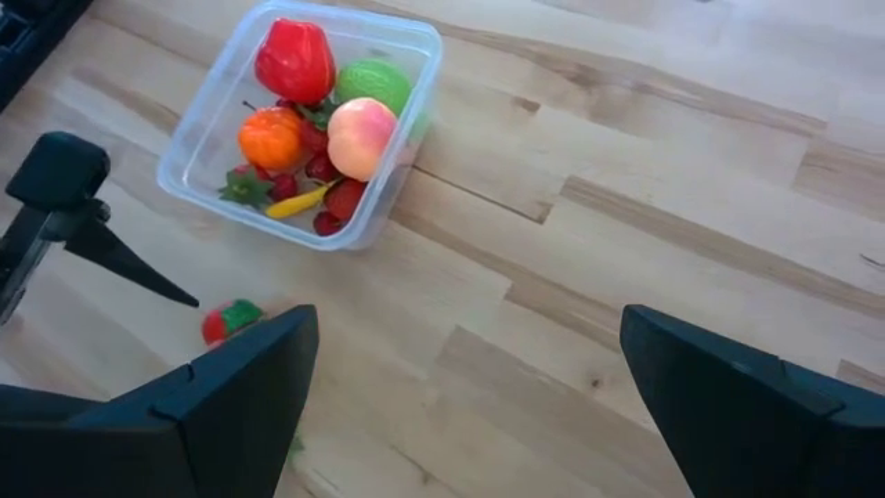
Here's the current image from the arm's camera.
[request] Between the peach ball at (x=361, y=136) and the green ball at (x=376, y=83), which sits farther from the robot's fingertips?
[reply] green ball
[request] Work out the camera-relative left/right, up/down and forward/back move that takes the orange ball at (x=271, y=139) to the spot where the green ball at (x=376, y=83) is. (Unit: metres) Positive means left and up and forward.
[reply] (-0.080, 0.037, -0.011)
[request] Vertically in the frame, which direction is the green ball at (x=376, y=83) from the tupperware: down or up?
[reply] up
[request] Along the horizontal axis, does the tupperware sit right of the gripper? Reply YES or NO.
[reply] NO.
[request] Moving forward 0.5 metres, would the gripper's fingertips go farther than the tupperware? Reply YES or NO.
[reply] YES.
